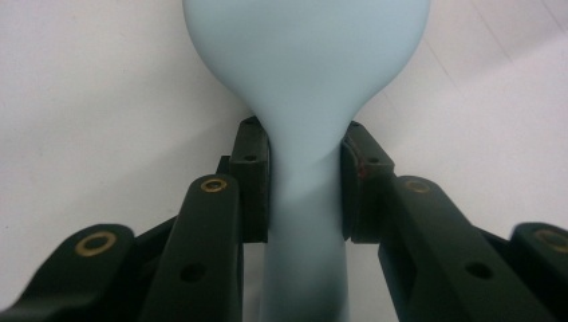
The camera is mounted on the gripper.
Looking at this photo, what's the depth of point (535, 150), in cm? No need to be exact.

13 cm.

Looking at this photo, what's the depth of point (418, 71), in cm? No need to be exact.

13 cm.

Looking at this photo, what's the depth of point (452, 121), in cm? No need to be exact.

12 cm.

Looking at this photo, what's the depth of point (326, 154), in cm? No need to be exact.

8 cm.

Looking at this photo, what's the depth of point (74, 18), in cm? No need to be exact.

12 cm.

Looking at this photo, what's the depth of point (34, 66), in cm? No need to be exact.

12 cm.

